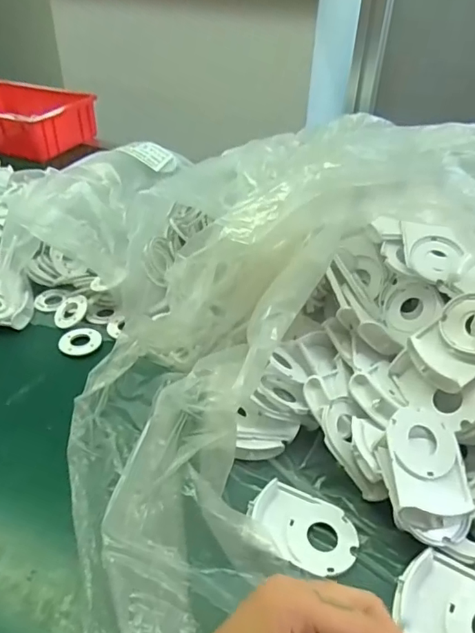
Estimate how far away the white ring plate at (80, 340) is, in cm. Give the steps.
Edge pixels: (57, 345), (102, 339)
Real size ≈ 4.9 cm
Size in pixels = √((102 − 57)² + (345 − 339)²) = 45 px
Focal length ≈ 500 px
Depth = focal length × real size ÷ size in pixels = 500 × 4.9 ÷ 45 = 54.4 cm
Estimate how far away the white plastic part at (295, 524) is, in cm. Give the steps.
Edge pixels: (249, 503), (356, 556)
Real size ≈ 8.9 cm
Size in pixels = √((356 − 249)² + (556 − 503)²) = 119 px
Depth = focal length × real size ÷ size in pixels = 500 × 8.9 ÷ 119 = 37.4 cm
